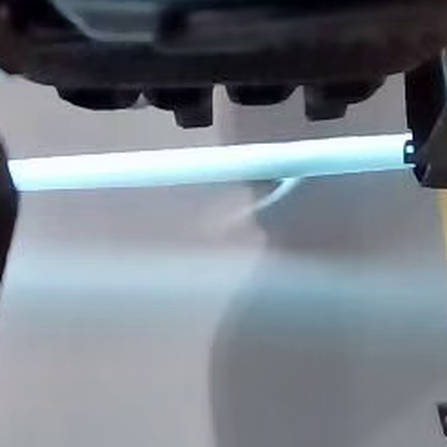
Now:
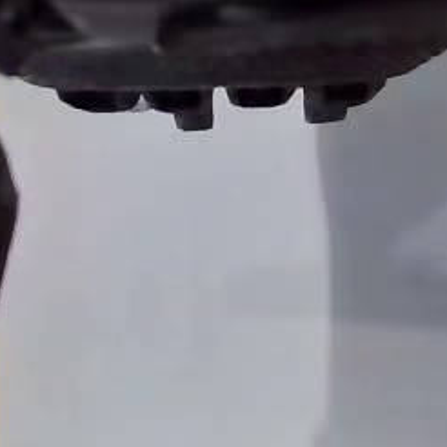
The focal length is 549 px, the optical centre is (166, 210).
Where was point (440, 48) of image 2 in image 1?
on the gripper
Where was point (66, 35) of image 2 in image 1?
on the gripper
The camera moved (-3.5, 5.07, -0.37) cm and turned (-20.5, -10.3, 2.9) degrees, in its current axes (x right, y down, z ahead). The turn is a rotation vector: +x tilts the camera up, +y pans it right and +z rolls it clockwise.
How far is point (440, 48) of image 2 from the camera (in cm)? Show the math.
Same point in image 1: it moves with the camera, so can't triangulate
Depth ≈ 6.9 cm
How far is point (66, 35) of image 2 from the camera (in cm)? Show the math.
Same point in image 1: it moves with the camera, so can't triangulate
Depth ≈ 6.3 cm
